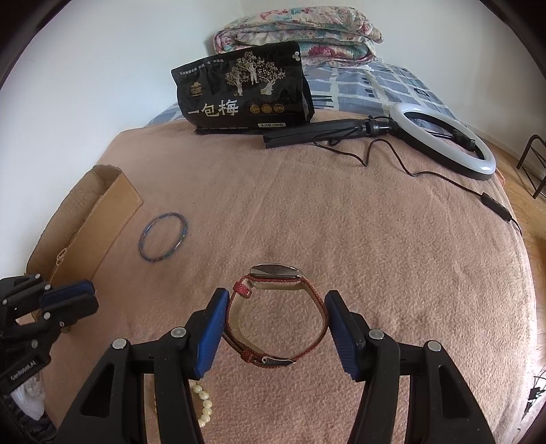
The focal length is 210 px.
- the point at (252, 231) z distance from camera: 21.6 centimetres
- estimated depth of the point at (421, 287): 15.5 centimetres
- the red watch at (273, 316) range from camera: 16.5 centimetres
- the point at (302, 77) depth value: 22.7 centimetres
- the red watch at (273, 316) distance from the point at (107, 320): 19.8 centimetres
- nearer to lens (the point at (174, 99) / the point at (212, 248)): the point at (212, 248)
